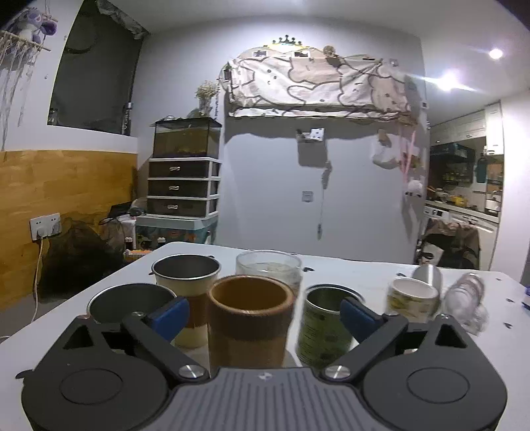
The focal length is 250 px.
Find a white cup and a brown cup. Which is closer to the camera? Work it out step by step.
White cup: pixel (413, 298), depth ≈ 24.1 cm
Brown cup: pixel (232, 316), depth ≈ 17.1 cm
Compare the depths: 17.1 < 24.1
Closer to the camera: brown cup
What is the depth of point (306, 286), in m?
0.51
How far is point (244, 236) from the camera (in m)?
1.34
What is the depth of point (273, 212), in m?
1.29
